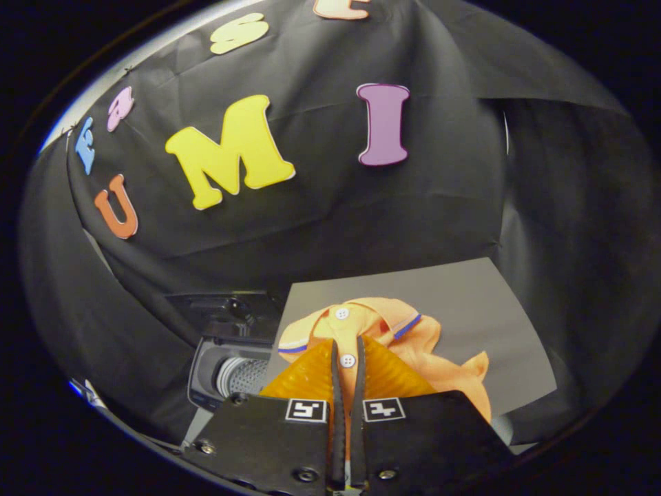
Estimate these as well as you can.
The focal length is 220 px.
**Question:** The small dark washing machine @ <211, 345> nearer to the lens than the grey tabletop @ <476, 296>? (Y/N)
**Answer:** N

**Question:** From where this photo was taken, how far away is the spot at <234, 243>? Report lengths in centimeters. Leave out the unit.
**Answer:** 72.9

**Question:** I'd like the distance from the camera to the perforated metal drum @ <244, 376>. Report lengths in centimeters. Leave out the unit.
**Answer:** 53.2

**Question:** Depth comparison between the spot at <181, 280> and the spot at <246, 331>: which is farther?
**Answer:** spot at <181, 280>

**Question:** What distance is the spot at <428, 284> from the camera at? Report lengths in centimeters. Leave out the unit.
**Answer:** 31.7

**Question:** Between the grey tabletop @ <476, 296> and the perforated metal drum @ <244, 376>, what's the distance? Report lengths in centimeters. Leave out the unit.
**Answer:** 66.4

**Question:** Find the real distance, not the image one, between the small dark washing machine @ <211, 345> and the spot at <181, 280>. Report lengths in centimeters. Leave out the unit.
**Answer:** 46.5

